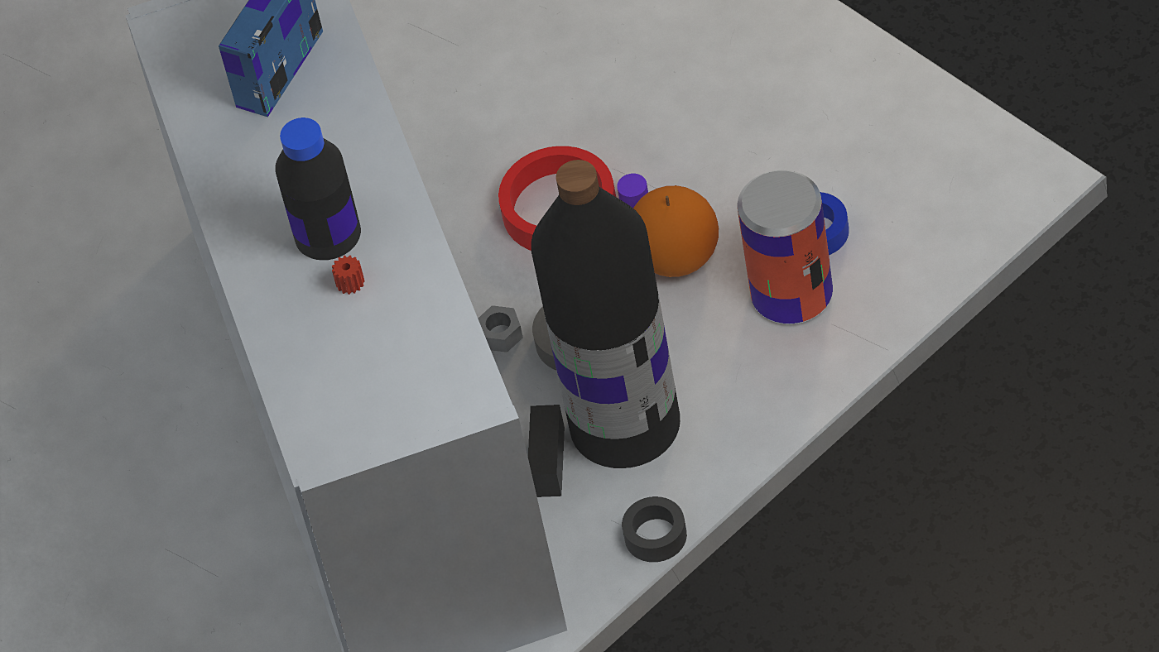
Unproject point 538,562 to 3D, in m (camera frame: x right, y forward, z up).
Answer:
(-0.031, 3.306, -0.176)

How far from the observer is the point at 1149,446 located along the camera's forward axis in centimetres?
436.9

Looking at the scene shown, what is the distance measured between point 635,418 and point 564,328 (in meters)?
0.121

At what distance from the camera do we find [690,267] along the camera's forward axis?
3.546m

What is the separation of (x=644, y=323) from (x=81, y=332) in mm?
531

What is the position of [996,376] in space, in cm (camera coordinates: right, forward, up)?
(41.8, 444.3, -5.1)

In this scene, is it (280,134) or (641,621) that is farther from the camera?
(641,621)

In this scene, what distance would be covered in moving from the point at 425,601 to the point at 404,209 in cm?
29.2

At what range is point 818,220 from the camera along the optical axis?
3454 millimetres

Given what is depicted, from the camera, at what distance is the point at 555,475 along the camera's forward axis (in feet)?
11.285

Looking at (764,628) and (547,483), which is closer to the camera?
(547,483)

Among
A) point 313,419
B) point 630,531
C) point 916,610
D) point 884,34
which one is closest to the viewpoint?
point 313,419

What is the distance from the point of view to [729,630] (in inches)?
169.27

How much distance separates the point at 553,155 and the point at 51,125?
0.443 metres

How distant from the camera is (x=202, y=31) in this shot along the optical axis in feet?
11.247

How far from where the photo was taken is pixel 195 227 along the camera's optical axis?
349.6 centimetres

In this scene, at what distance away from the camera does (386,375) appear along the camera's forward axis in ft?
10.514
